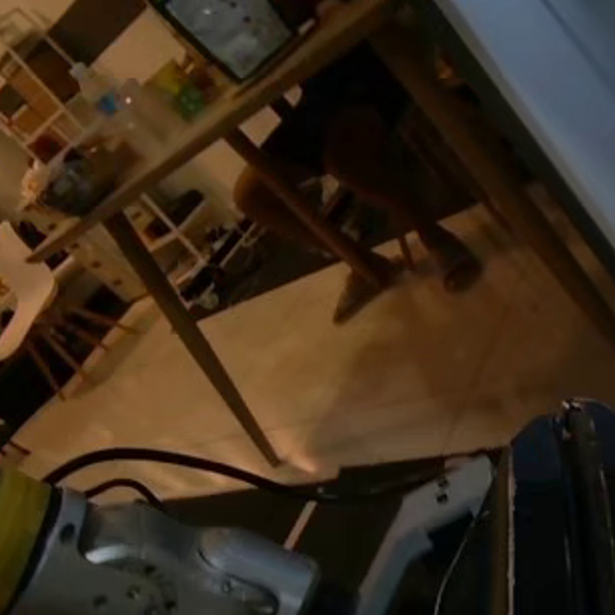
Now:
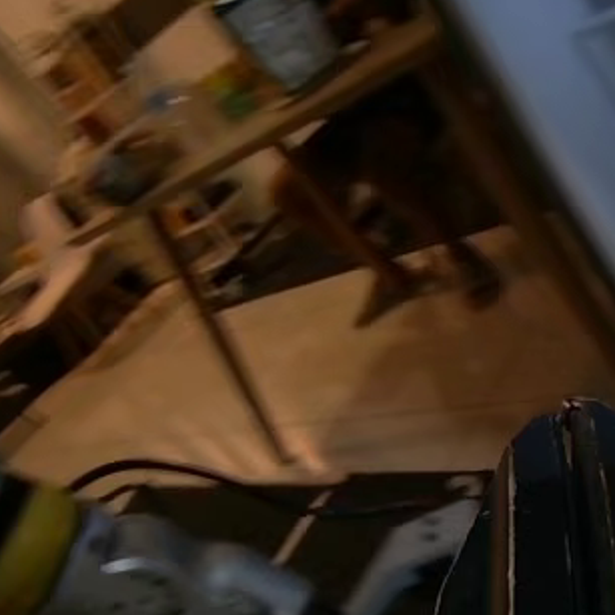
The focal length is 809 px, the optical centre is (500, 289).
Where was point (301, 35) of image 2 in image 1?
[245, 19]
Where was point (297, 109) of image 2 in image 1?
[249, 94]
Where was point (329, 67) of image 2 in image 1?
[279, 50]
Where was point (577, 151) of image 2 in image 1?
[543, 98]
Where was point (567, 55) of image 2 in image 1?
out of view
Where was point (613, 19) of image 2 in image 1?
out of view
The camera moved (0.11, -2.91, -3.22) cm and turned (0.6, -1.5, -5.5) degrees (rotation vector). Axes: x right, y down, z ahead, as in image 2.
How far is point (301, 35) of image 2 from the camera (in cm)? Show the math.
Same point in image 1: (245, 19)
Lens distortion: small
With the camera's turn undone = (245, 19) rotated by (-0.6, 1.5, 5.5) degrees = (295, 8)
Shift in y = 8 - 35 = -27 px
Pixels from centre = 8 - 289 = -281 px
Depth = (focal length * move down - pixels from centre * move ahead) / shift = (809 * (-2.91) - (-281) * (-3.22)) / (-27) = (-2354.19 - 904.82) / (-27) = -3259.01 / (-27) = 120.7 cm
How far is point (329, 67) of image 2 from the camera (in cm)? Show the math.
Same point in image 1: (279, 50)
Lens distortion: small
With the camera's turn undone = (279, 50) rotated by (-0.6, 1.5, 5.5) degrees = (325, 42)
Shift in y = 42 - 67 = -25 px
Pixels from centre = 42 - 289 = -247 px
Depth = (focal length * move down - pixels from centre * move ahead) / shift = (809 * (-2.91) - (-247) * (-3.22)) / (-25) = (-2354.19 - 795.34) / (-25) = -3149.53 / (-25) = 126.0 cm
